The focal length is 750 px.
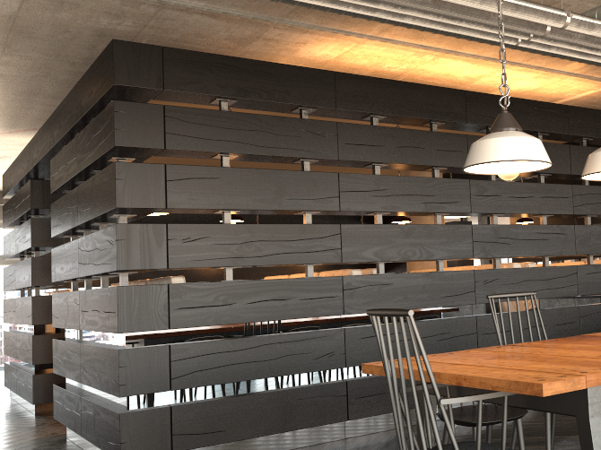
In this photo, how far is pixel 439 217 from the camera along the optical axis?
6.20 m

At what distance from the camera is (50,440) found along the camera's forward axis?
271 inches

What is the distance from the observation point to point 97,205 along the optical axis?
559 centimetres

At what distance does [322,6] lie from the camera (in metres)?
4.61

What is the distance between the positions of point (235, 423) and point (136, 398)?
634mm

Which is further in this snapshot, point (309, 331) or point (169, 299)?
point (309, 331)

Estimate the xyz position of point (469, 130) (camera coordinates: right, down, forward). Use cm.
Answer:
(148, -85, 655)

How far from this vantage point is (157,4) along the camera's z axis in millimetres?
5553

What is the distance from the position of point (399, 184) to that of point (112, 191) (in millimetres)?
2035

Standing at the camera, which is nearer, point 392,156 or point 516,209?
point 392,156

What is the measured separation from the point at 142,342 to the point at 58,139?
8.29ft

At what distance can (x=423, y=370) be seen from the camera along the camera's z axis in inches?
109

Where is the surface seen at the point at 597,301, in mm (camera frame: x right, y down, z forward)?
(2823, 748, 6785)

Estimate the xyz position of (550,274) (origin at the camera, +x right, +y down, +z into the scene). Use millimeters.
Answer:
(2229, 456, 6492)

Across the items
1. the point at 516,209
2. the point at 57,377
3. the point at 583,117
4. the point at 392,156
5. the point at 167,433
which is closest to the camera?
the point at 167,433

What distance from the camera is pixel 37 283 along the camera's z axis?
8.41 metres

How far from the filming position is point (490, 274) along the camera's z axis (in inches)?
245

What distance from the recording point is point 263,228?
545cm

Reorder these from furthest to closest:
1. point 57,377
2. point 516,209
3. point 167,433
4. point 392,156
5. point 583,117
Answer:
point 57,377, point 583,117, point 516,209, point 392,156, point 167,433

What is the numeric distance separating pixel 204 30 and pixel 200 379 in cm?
261

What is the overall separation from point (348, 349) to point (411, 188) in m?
1.36

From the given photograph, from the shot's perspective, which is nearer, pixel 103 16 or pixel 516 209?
pixel 103 16

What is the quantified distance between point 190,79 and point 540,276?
3.33 metres
